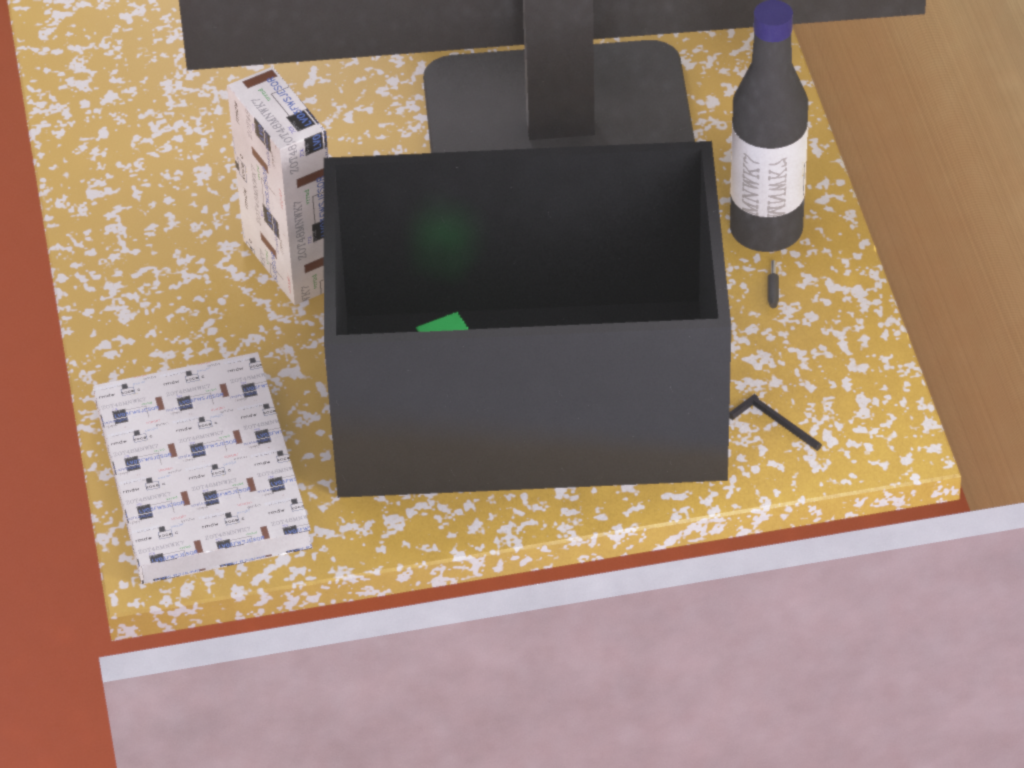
Tell me the distance from the camera to the book near column 201, row 468. 9.6 ft.
I want to know how far the plug near column 773, row 286 is from the camera. 10.1 ft.
depth check: pixel column 801, row 37 vs the monitor near column 507, row 84, which is farther Pixel column 801, row 37.
